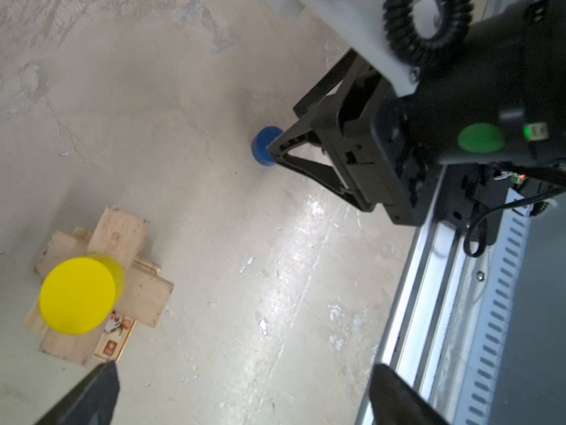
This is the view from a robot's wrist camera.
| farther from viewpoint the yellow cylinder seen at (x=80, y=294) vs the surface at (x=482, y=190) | the surface at (x=482, y=190) |
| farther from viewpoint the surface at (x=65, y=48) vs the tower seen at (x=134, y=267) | the surface at (x=65, y=48) |
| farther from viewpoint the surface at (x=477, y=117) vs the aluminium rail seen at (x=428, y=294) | the aluminium rail seen at (x=428, y=294) |
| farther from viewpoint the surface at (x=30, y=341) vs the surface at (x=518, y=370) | the surface at (x=518, y=370) |
